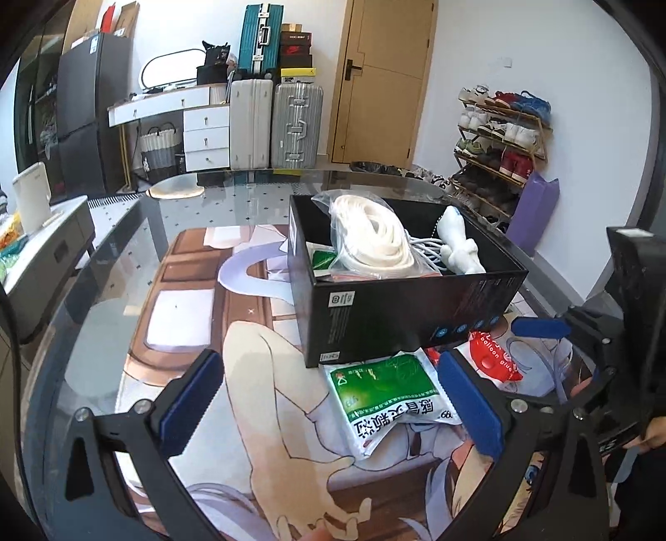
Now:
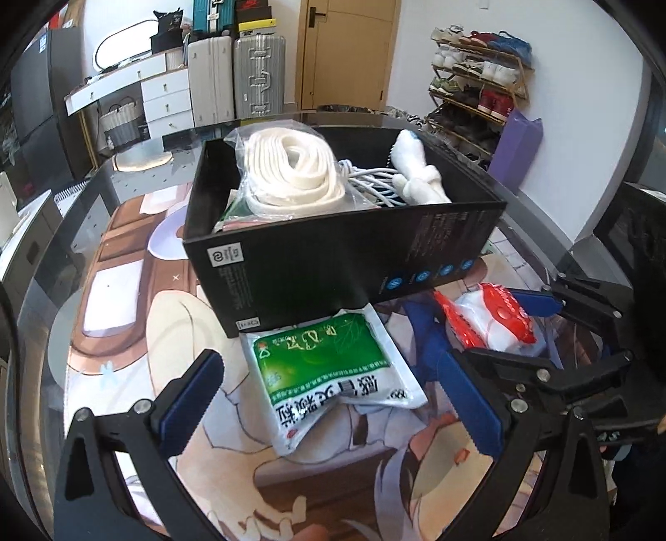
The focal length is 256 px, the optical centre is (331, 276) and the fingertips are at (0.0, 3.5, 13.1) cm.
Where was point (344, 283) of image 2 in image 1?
[406, 331]
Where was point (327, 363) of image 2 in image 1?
[394, 390]
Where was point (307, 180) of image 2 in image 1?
[388, 247]
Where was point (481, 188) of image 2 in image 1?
[509, 258]
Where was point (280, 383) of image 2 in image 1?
[358, 404]
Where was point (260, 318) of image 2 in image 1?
[340, 353]
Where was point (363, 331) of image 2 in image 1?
[419, 367]
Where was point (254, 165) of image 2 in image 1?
[349, 229]
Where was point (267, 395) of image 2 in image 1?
[344, 414]
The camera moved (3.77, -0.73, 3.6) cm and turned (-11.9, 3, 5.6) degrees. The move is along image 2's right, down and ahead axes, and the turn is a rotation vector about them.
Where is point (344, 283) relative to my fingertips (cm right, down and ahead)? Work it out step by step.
Match in image 1: (406, 331)
Lens distortion: too large to triangulate
Depth by eye ≈ 13.0 cm
Right of the camera = (x - centre x) × depth / focal length = (344 - 331) × 13.0 / 256 = 0.7 cm
Down from the camera = (y - centre y) × depth / focal length = (283 - 276) × 13.0 / 256 = 0.4 cm
From the fingertips = (right, down, depth) - fingertips = (0.7, 0.4, 13.0) - (0.0, 3.5, 13.1) = (0.7, -3.1, -0.1) cm
If I closed now, would that point be between the fingertips? no
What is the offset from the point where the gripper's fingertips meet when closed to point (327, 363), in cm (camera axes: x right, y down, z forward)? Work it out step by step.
Match in image 1: (394, 390)
Lens distortion: too large to triangulate
Depth by eye ≈ 11.8 cm
Right of the camera ≈ -0.2 cm
Down from the camera ≈ 4.2 cm
From the fingertips = (right, down, depth) - fingertips = (-0.2, 4.2, 11.8) - (0.0, 3.5, 13.1) = (-0.2, 0.7, -1.3) cm
If I closed now, would that point be between the fingertips? yes
